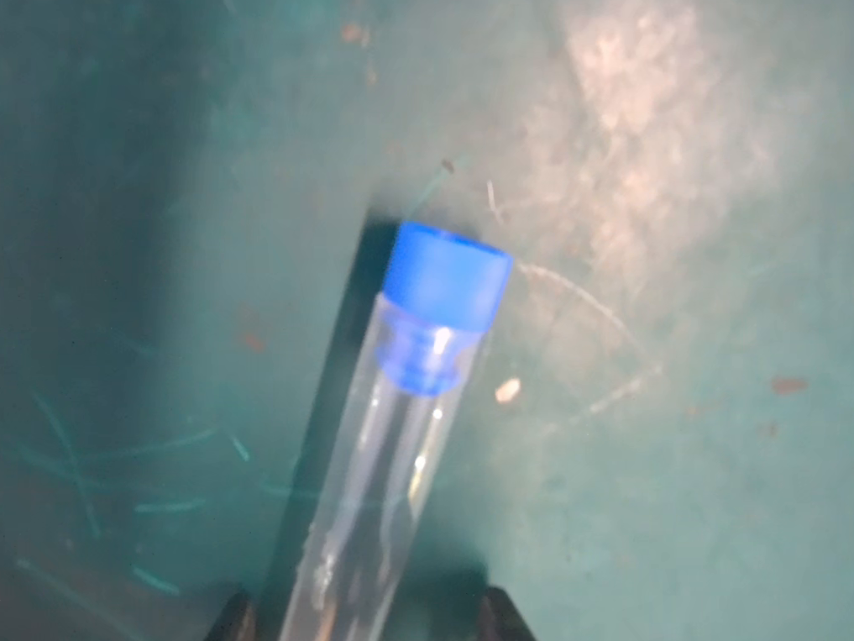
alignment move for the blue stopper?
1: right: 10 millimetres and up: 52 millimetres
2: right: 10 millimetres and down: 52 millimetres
1
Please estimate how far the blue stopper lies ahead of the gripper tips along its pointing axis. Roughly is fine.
7 millimetres
